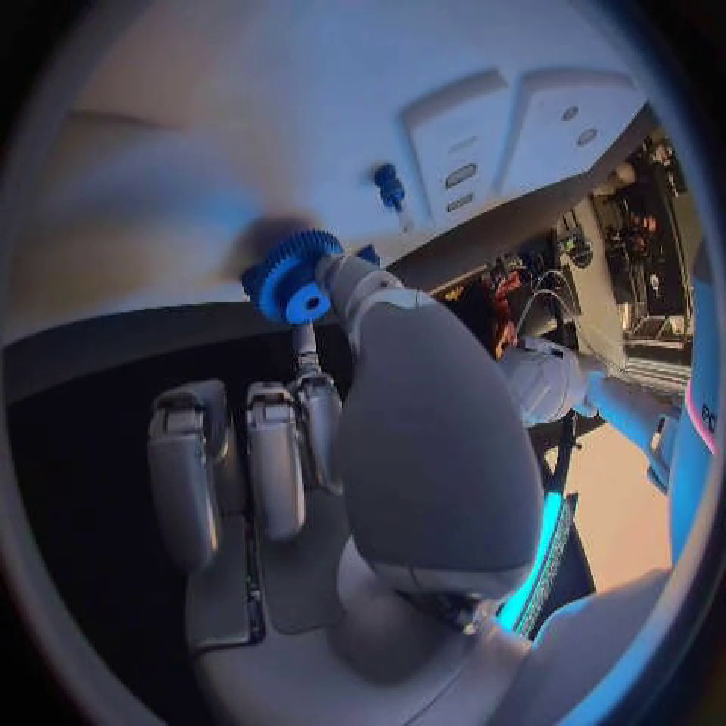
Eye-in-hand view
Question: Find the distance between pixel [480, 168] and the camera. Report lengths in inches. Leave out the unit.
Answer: 3.8

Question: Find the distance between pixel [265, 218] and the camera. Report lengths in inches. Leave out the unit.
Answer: 3.7

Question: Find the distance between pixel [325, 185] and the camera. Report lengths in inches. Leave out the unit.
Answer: 3.6

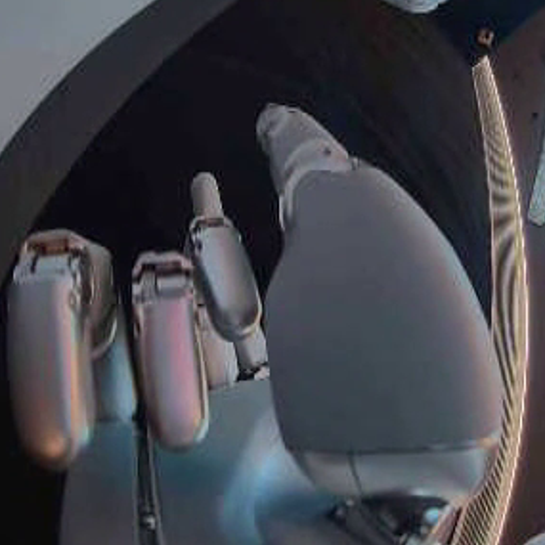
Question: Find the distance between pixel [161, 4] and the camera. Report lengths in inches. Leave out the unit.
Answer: 8.7

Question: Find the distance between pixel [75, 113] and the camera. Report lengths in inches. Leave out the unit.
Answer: 7.9

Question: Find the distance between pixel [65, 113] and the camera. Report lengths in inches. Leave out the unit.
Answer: 7.3

